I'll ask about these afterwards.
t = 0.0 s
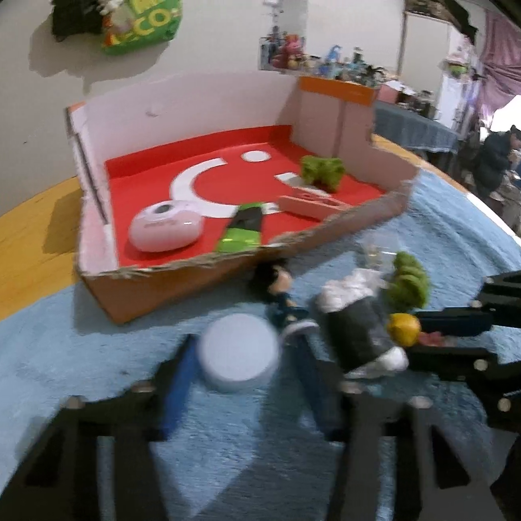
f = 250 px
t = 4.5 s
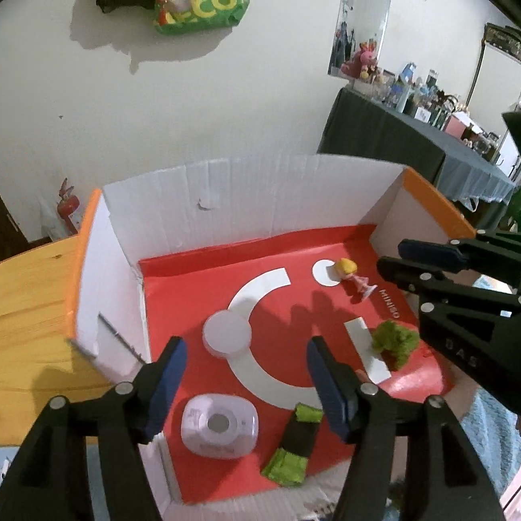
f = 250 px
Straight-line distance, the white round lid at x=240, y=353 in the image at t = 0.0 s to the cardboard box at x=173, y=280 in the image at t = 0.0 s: 1.8 in.
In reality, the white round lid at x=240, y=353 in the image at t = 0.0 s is 1.6 in wide.
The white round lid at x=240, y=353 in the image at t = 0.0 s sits 4.4 in from the camera.
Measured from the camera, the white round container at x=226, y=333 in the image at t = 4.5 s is 7.4 in away.
